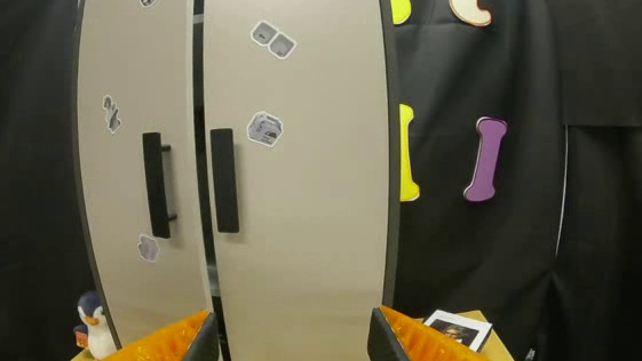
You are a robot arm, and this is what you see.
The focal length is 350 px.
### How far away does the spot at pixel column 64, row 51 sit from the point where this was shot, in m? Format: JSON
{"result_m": 0.826}

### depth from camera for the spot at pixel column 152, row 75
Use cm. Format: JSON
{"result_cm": 42.9}

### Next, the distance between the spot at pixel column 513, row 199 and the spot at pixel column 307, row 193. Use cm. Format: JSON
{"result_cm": 87.3}

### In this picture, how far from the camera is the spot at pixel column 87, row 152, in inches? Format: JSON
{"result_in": 18.4}

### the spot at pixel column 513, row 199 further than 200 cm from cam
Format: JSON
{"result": false}

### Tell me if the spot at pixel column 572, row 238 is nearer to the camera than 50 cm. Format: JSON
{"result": false}

